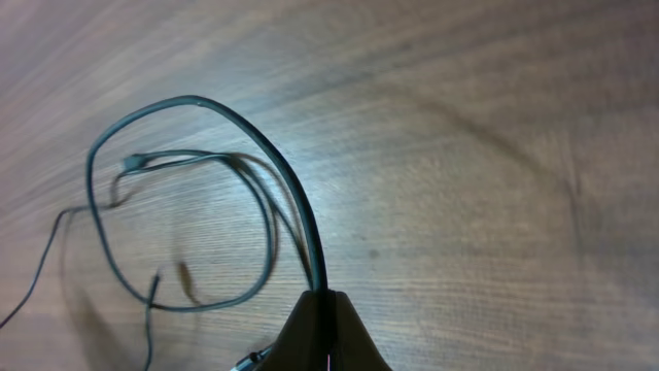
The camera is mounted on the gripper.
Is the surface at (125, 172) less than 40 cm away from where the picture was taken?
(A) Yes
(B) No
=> A
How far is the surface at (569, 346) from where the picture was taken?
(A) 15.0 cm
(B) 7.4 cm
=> A
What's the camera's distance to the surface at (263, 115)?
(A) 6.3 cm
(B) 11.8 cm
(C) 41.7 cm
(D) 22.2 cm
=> D
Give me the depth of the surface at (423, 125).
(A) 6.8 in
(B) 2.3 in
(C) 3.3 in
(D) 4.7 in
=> A
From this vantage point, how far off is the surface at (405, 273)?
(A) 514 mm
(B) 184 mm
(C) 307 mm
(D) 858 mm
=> B
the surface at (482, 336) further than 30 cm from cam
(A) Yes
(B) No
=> B
